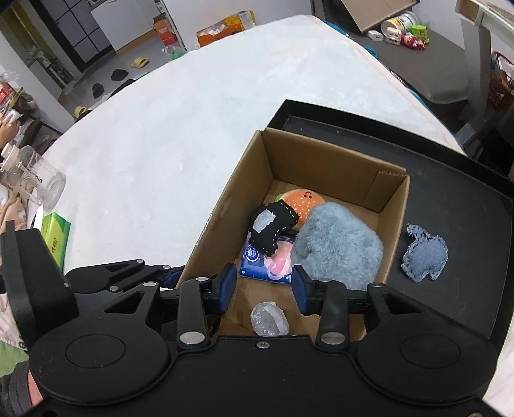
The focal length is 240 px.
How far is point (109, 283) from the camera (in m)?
0.152
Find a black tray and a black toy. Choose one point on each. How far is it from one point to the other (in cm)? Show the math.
Black tray: pixel (459, 200), depth ~ 24.3 cm
Black toy: pixel (270, 219), depth ~ 23.2 cm
Gap in the image plane ~ 26.0 cm
Depth gap = 24.3 - 23.2 = 1.1 cm
Distance = sqrt(gap in the image plane**2 + depth gap**2) = sqrt(26.0**2 + 1.1**2) = 26.0 cm
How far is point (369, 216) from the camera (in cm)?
25.8
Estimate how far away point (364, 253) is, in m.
0.164
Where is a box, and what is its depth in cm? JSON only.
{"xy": [279, 161], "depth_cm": 26.0}
